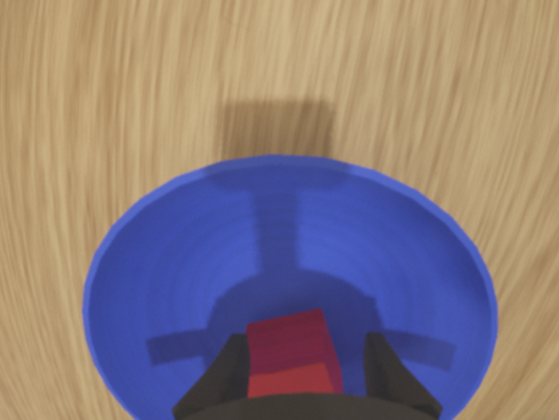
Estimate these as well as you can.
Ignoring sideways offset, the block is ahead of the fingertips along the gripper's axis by 1.1 cm.
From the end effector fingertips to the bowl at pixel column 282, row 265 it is 4.6 cm.
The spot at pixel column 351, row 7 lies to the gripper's right.
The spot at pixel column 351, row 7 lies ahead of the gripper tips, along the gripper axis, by 4.9 cm.
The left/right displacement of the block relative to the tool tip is 0.5 cm to the left.
